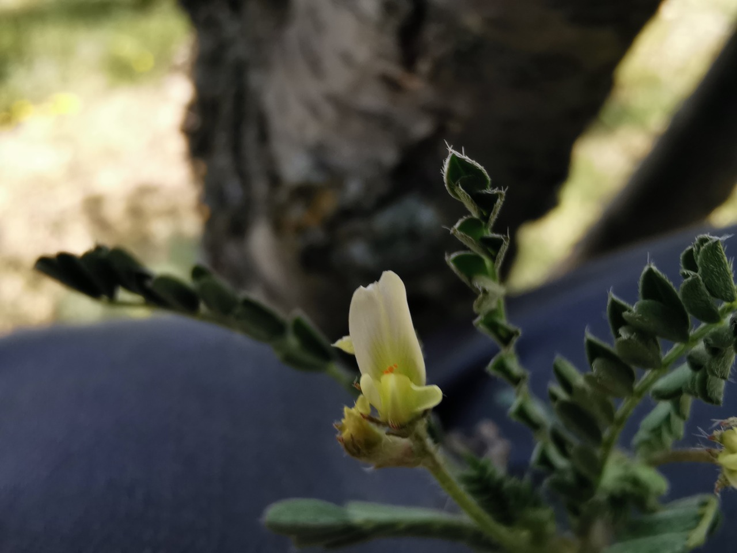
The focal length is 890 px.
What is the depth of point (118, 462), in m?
0.162
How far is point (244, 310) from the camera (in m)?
0.147
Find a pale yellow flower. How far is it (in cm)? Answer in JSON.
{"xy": [387, 352], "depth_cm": 10.8}
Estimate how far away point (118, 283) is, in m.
0.149
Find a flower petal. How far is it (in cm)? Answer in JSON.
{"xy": [401, 328], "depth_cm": 10.7}
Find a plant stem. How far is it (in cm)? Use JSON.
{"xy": [682, 456], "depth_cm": 12.1}
